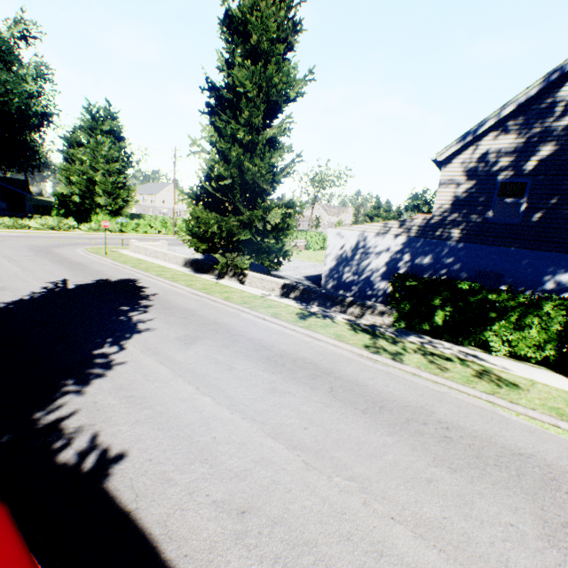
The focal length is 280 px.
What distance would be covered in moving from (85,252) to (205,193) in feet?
37.4

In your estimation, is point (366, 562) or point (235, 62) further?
point (235, 62)

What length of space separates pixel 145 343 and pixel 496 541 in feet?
25.2

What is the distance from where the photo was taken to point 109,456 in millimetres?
4078

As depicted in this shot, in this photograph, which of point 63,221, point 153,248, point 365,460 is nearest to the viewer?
point 365,460

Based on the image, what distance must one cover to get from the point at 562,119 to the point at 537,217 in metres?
3.36

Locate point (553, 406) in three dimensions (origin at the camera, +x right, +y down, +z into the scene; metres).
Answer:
(6.14, 2.78, 6.48)

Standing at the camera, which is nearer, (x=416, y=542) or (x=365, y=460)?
(x=416, y=542)

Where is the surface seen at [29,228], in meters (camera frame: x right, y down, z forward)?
(-26.26, -5.73, 29.33)

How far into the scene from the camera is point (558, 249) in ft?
33.8

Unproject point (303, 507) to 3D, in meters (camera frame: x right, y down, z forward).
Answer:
(0.24, 2.86, 3.64)

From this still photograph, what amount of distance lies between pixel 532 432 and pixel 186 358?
7.56 metres

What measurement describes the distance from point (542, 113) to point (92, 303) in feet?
57.6

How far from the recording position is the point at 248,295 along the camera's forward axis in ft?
42.8

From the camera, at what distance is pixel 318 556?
3121mm

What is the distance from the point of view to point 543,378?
25.7 ft

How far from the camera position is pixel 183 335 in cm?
838

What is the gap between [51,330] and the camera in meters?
7.76

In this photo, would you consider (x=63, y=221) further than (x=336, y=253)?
Yes

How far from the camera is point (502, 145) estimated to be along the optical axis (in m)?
10.9

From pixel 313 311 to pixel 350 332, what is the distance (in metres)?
2.34

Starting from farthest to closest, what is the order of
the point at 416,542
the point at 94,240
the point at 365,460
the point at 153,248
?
the point at 94,240, the point at 153,248, the point at 365,460, the point at 416,542

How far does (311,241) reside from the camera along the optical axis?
40406mm
